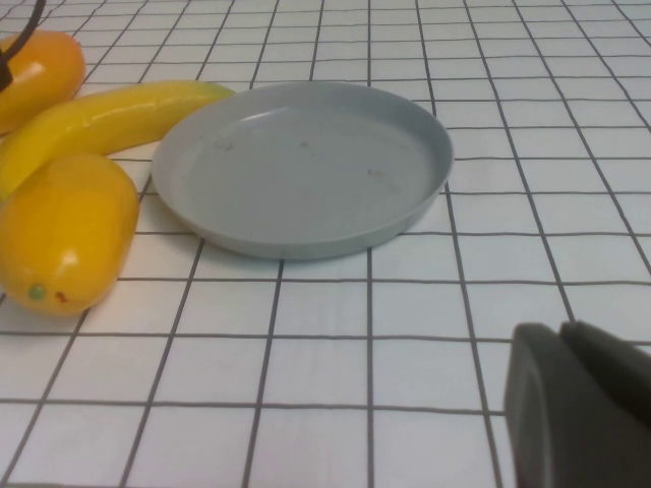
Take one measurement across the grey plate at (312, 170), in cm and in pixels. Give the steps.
Real span ≈ 18.9 cm
Opposite edges: (153, 170), (450, 170)
Span in pixels = 450 - 153 = 297 px
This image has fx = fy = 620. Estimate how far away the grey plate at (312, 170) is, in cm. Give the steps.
Distance from the camera = focal length * real span / span in pixels = 620 * 18.9 / 297 = 39.5 cm
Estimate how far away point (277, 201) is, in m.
0.386
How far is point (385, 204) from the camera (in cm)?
37.9
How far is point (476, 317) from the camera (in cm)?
30.9
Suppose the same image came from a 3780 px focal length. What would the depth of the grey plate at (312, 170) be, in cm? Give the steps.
Distance from the camera = focal length * real span / span in pixels = 3780 * 18.9 / 297 = 240.5 cm
